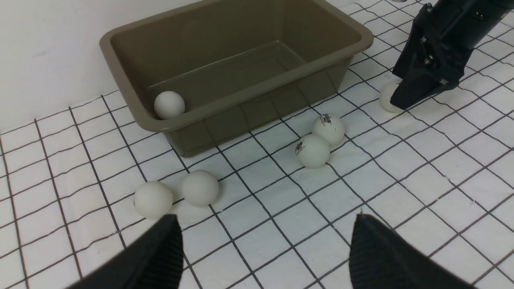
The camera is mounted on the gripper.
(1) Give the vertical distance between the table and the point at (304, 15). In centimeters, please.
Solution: Relative to the table, the height of the point at (304, 15) is 7.1 centimetres.
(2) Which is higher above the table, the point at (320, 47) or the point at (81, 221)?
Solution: The one that's higher is the point at (320, 47).
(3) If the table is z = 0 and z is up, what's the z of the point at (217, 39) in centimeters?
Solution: Measured up from the table, the point at (217, 39) is at 4.3 centimetres.
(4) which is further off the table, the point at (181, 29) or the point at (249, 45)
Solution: The one that's higher is the point at (181, 29).
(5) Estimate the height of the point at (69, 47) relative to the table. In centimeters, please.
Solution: The point at (69, 47) is 8.5 centimetres above the table.
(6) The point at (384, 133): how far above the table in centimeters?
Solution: Measured up from the table, the point at (384, 133) is at 0.0 centimetres.
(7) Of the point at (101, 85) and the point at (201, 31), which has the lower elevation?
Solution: Of the point at (101, 85) and the point at (201, 31), the point at (101, 85) is lower.
